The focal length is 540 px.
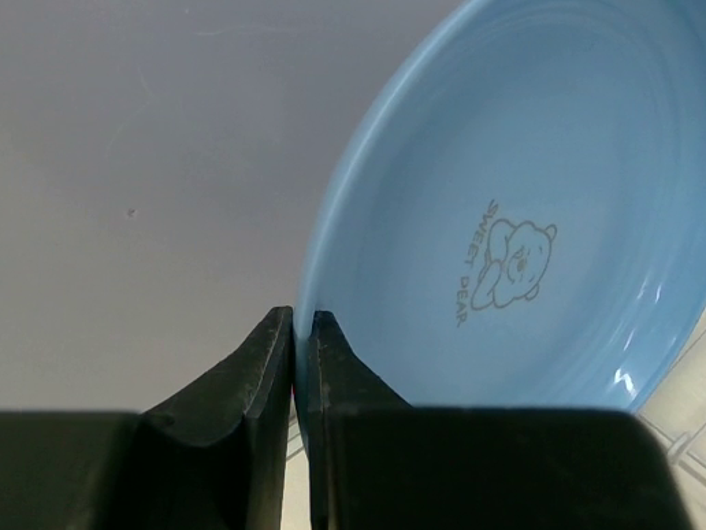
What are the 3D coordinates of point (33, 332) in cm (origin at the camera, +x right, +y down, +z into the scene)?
(-13.2, 2.8, 21.2)

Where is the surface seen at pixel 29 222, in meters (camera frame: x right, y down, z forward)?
(-0.113, -0.015, 0.179)

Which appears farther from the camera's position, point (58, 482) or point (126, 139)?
point (126, 139)

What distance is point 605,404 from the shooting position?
0.733ft

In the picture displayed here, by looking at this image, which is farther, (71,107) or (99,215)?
(99,215)

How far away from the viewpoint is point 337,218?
0.13 meters

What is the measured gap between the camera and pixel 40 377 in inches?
9.14

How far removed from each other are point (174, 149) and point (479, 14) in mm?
117

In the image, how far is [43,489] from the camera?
0.03 meters

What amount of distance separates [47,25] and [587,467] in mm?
168

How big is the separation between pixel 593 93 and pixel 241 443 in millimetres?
149

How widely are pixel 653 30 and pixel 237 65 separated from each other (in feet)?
0.43

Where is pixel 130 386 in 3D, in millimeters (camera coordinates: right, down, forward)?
(-116, 64, 273)

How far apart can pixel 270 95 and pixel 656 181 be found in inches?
5.72

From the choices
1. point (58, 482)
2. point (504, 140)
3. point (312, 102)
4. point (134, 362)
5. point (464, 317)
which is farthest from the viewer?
point (134, 362)

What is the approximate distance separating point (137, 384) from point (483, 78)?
229 mm

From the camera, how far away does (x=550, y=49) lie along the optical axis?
14.9 cm

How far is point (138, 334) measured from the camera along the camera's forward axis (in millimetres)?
250

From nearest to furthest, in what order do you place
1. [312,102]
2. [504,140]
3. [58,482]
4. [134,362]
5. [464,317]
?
[58,482] → [504,140] → [464,317] → [312,102] → [134,362]

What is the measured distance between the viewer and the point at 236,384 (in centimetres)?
9.1

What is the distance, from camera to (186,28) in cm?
16.6

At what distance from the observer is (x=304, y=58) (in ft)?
0.65
